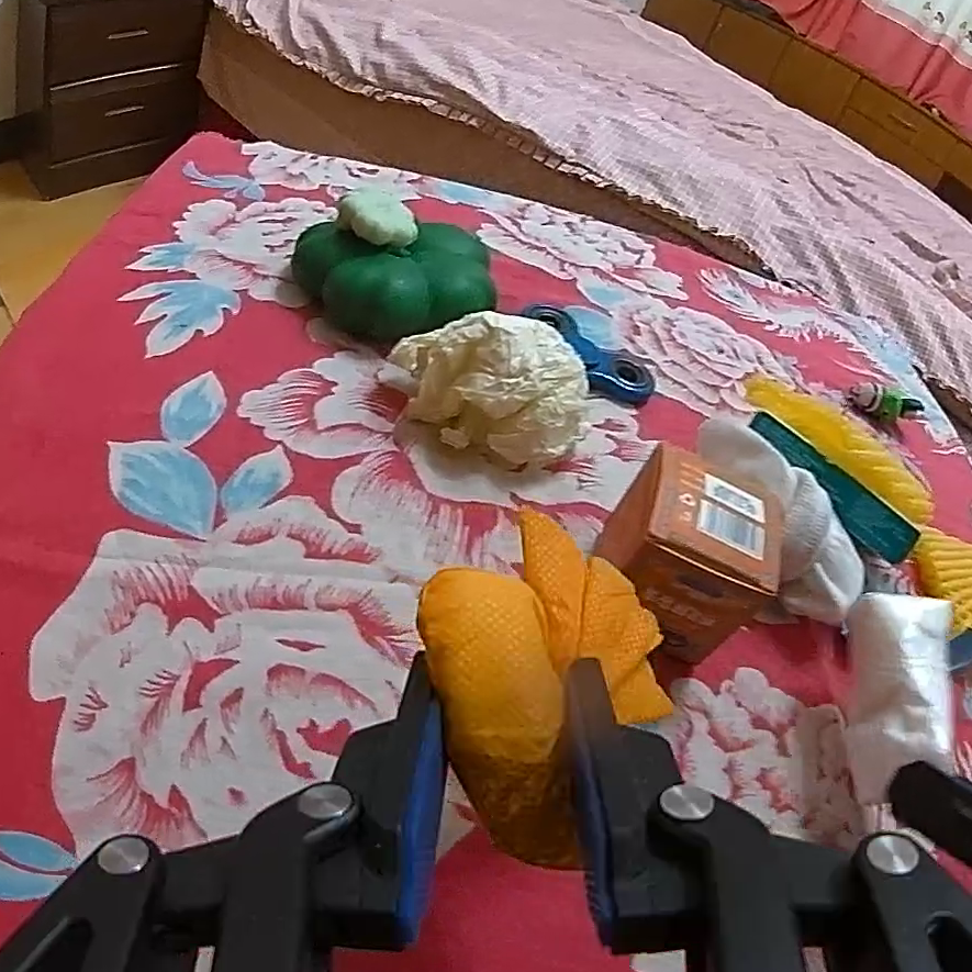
Work out which of the blue spinner seen at 613,369 and the pink cover seen at 635,105 is closer to the camera. Format: JSON
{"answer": "blue spinner"}
For this image, determine the depth of the paper ball seen at 498,386. Measure in inches. Format: JSON
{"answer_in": 9.1}
distance camera the green toy seen at 393,270
Measure in inches. Format: JSON
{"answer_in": 10.6}
How long is the paper ball seen at 498,386 in actual size in inches? Format: JSON
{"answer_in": 3.0}
Measure the width of the paper ball seen at 498,386 from the image. Measure in inches. Format: JSON
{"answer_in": 2.1}
